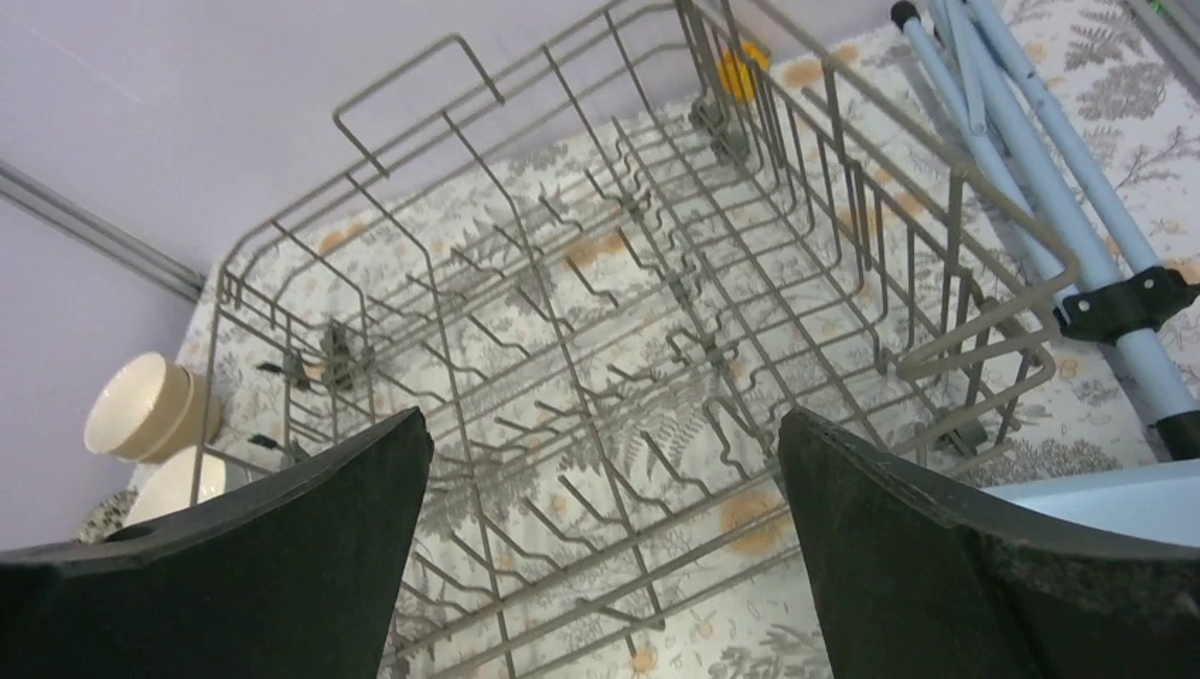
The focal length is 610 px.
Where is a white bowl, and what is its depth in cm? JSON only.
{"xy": [139, 406], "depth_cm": 66.5}
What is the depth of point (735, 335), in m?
0.506
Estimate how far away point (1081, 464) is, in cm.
37.0
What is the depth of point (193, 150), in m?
0.713
